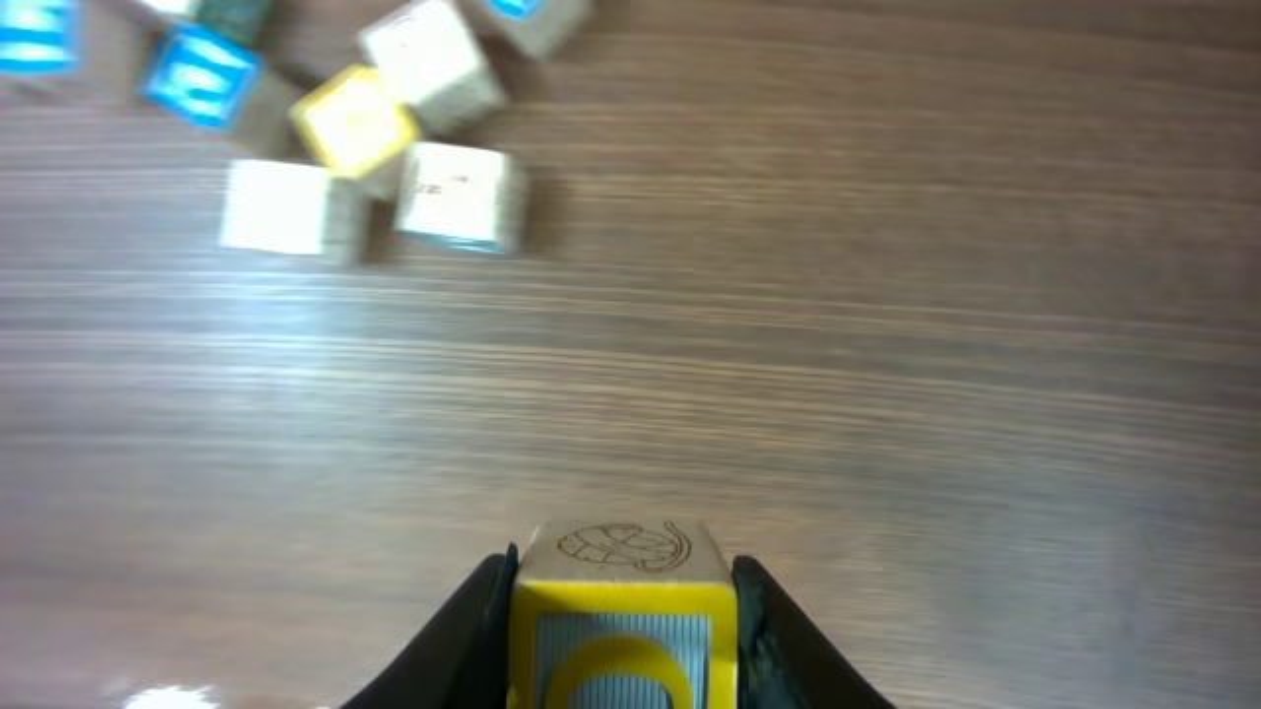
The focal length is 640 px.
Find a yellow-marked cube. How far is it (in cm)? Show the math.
Position in the image: (357, 128)
Edge pixels: (327, 164), (402, 106)
Apparent size = √((402 − 327)² + (164 − 106)²) = 95 px
Real size ≈ 3.2 cm
Depth = focal length × real size / apparent size = 640 × 3.2 / 95 = 21.6 cm
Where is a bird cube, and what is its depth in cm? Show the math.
Position in the image: (623, 619)
Edge pixels: (511, 614), (737, 614)
Apparent size = 737 − 511 = 226 px
Real size ≈ 2.9 cm
Depth = focal length × real size / apparent size = 640 × 2.9 / 226 = 8.2 cm
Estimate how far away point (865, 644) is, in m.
0.228
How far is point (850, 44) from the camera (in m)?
0.235
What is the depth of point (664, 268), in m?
0.237
